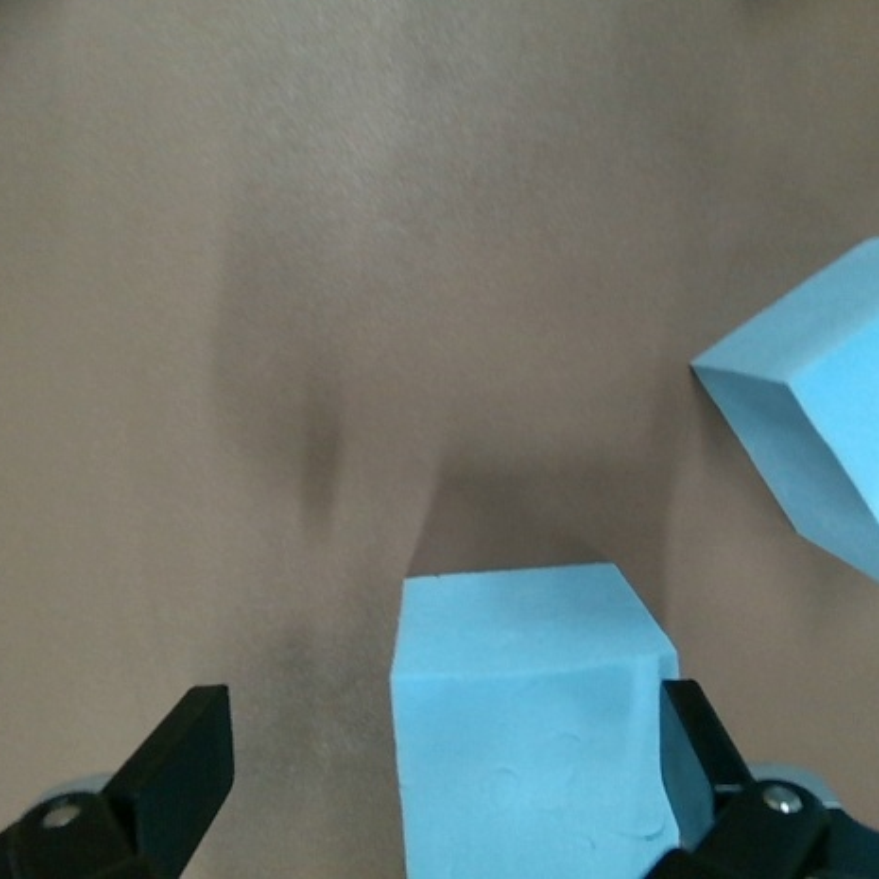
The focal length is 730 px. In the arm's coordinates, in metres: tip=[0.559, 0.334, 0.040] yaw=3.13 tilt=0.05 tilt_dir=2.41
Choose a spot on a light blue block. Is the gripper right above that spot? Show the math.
Light blue block: pixel (528, 719)
Going straight down, the gripper lands at: (445, 694)
Offset right in the picture ≈ 0.017 m
Offset up in the picture ≈ 0.003 m
Picture right, in the arm's axes = (cos(yaw), sin(yaw)) = (cos(3.13), sin(3.13)) = (-1.000, 0.012)
Picture up, in the arm's axes = (-sin(yaw), cos(yaw)) = (-0.012, -1.000)
Move = offset right × picture right + offset up × picture up = 0.017 × (-1.000, 0.012) + 0.003 × (-0.012, -1.000) = (-0.017, -0.003) m
Goal = tip + move = (0.559, 0.334) + (-0.017, -0.003) = (0.542, 0.331) m
Length of the move = √((-0.017)² + (-0.003)²) = 0.017 m
Lined up (within 0.02 m)? 0.017 < 0.02, so yes
